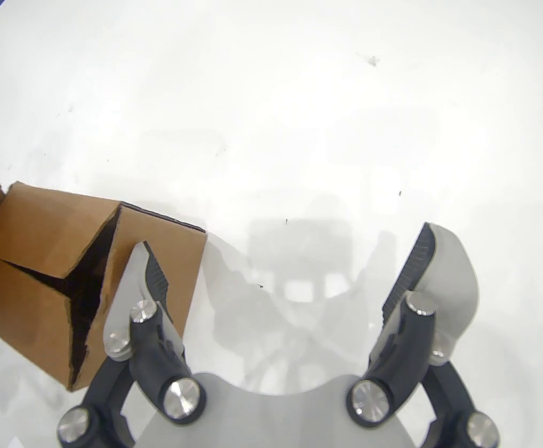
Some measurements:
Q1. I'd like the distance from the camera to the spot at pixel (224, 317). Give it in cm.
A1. 17.2 cm

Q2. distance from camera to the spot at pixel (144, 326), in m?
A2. 0.076 m

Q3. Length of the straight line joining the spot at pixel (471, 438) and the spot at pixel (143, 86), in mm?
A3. 301 mm

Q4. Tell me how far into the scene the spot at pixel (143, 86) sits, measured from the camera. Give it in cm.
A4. 23.3 cm

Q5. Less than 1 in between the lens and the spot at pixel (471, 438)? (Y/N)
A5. N

